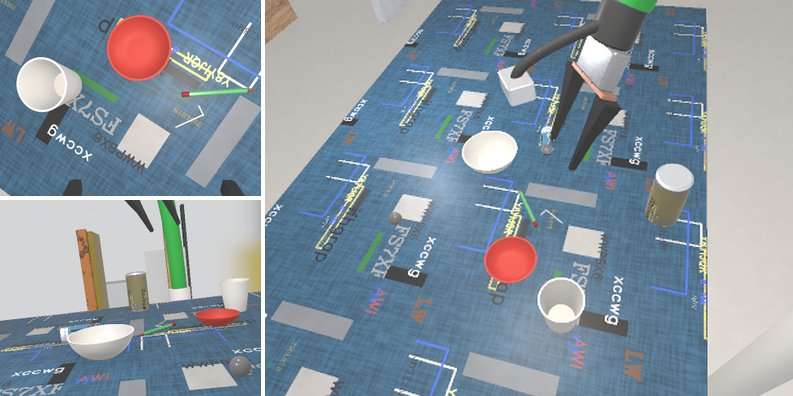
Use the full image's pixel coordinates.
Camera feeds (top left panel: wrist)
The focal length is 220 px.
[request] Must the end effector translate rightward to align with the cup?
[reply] No.
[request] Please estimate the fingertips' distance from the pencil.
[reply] Roughly 246 millimeters.
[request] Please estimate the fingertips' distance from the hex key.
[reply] Roughly 237 millimeters.
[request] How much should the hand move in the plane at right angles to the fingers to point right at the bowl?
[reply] Left by 0 millimeters, then up by 7 millimeters.
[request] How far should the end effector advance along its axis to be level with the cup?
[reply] Roughly 239 millimeters.
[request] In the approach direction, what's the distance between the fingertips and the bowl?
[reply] Roughly 260 millimeters.
